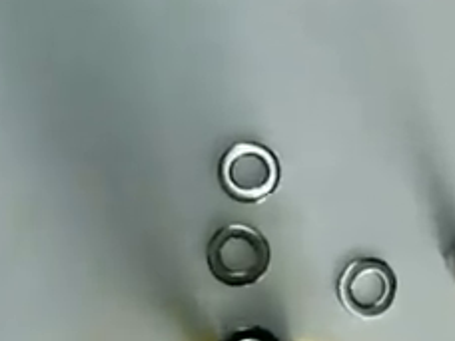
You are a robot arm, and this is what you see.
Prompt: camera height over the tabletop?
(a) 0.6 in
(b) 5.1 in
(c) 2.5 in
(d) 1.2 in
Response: (b) 5.1 in

